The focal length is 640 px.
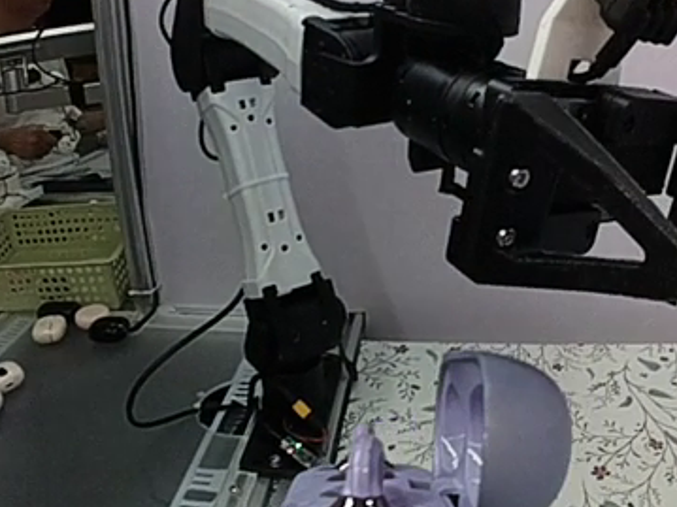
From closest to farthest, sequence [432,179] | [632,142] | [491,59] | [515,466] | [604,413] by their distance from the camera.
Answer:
[515,466], [632,142], [491,59], [604,413], [432,179]

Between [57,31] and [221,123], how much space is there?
0.439m

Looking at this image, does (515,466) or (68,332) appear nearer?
(515,466)

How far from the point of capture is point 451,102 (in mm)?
280

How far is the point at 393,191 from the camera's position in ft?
2.528

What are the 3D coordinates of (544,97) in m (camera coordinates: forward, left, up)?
(0.194, -0.065, 0.050)

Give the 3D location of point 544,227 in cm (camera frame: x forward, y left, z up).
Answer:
(20.8, -6.9, 0.9)

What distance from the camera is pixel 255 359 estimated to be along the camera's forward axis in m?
0.586

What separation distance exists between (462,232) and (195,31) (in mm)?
385

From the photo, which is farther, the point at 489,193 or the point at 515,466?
the point at 489,193

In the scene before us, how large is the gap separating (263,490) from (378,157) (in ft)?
1.332

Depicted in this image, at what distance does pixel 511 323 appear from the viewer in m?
0.808

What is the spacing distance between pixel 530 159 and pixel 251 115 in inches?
15.52

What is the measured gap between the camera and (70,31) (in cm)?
81.2

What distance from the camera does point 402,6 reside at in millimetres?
308

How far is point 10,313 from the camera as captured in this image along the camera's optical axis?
874 mm

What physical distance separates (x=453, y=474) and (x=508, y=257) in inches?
4.84

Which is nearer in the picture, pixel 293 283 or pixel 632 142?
pixel 632 142

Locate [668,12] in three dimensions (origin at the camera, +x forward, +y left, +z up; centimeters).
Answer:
(20.6, -12.2, 9.0)

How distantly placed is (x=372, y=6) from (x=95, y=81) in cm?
65.7

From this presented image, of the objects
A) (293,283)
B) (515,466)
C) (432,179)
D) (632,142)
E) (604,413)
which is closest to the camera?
(515,466)

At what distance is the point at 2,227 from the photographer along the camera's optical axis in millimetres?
997

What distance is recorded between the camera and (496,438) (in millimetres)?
92
